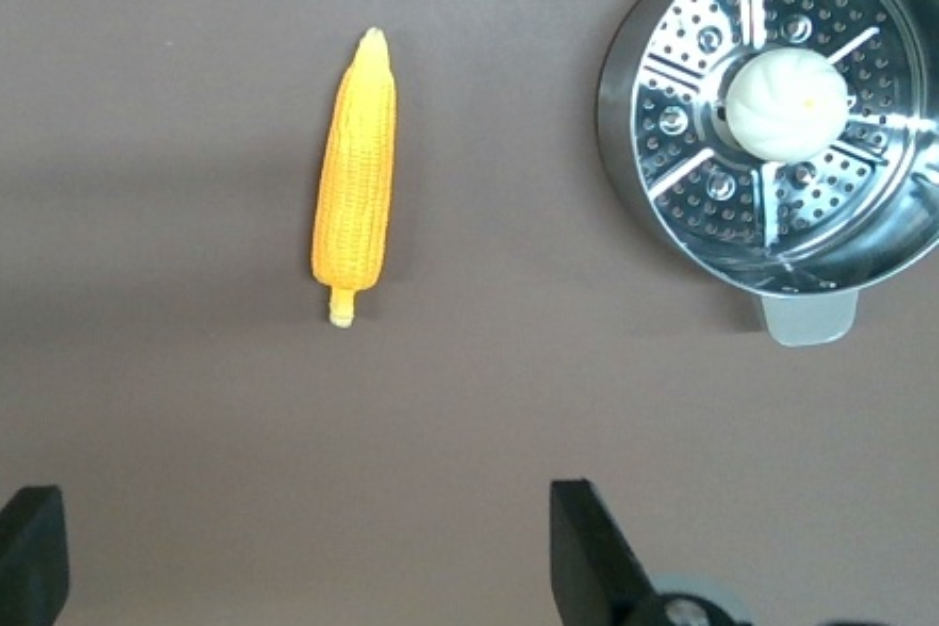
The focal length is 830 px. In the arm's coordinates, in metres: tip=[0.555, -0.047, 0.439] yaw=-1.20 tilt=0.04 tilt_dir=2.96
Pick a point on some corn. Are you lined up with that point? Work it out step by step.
Corn: at (348, 228)
Spot straight below the gripper: (356, 191)
Gap right in the picture ~ -0.007 m
Gap up in the picture ~ -0.026 m
Picture right, in the arm's axes = (cos(yaw), sin(yaw)) = (cos(-1.20), sin(-1.20)) = (0.362, -0.932)
Picture up, in the arm's axes = (-sin(yaw), cos(yaw)) = (0.932, 0.362)
Move = gap right * picture right + gap up * picture up = -0.007 * (0.362, -0.932) + (-0.026) * (0.932, 0.362) = (-0.027, -0.003) m
Target = tip + move = (0.555, -0.047) + (-0.027, -0.003) = (0.528, -0.050) m
Distance to move = sqrt((-0.027)**2 + (-0.003)**2) = 0.027 m
Lined up (within 0.02 m)? 0.027 >= 0.02, so no
